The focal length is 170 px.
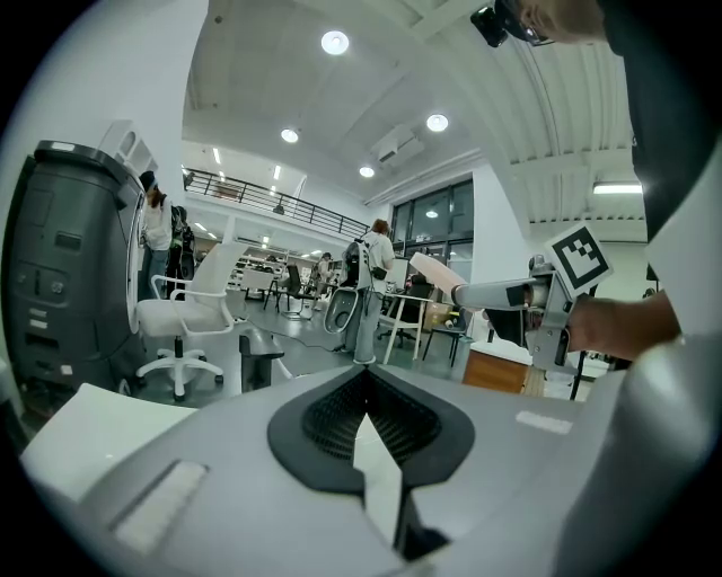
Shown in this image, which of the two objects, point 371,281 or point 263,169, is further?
point 263,169

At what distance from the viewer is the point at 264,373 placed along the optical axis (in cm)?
17.5

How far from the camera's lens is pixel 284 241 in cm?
609.2

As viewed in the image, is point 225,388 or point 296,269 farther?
point 296,269

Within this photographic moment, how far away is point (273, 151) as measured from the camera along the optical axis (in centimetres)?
451.3

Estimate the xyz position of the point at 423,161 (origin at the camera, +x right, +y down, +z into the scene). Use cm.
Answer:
(199.8, -408.4, 476.9)

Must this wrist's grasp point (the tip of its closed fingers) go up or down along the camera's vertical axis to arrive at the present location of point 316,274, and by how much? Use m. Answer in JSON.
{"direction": "up", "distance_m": 0.294}

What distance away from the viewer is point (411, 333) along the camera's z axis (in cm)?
298.1

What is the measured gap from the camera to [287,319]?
8.801 ft

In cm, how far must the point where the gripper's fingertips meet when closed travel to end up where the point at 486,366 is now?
118.6

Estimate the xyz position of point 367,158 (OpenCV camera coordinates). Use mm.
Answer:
(136, -4451, 5201)

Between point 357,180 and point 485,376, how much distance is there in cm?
737.3

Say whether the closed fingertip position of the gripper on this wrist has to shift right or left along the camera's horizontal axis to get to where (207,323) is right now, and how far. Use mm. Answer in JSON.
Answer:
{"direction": "left", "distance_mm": 832}

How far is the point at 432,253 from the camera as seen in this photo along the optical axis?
5.035 meters

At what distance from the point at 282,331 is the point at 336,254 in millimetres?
5091

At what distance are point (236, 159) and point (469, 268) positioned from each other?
324.92 inches

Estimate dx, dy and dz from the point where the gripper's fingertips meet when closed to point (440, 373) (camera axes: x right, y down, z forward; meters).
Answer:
(0.784, 0.865, 1.437)

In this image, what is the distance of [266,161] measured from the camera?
4781 mm

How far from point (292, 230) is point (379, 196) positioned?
355.4 cm

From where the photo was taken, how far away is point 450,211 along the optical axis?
464.1 cm

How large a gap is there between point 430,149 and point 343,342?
5.788 metres

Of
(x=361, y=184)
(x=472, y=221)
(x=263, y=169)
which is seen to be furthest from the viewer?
(x=361, y=184)

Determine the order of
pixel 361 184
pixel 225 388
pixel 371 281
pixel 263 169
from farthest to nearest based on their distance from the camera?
pixel 361 184 > pixel 263 169 > pixel 371 281 > pixel 225 388

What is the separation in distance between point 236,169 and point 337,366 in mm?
7355

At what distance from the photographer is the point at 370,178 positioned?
6125 mm

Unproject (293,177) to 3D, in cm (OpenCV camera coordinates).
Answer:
(-265.5, -410.6, 563.9)

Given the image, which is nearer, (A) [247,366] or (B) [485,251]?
(A) [247,366]
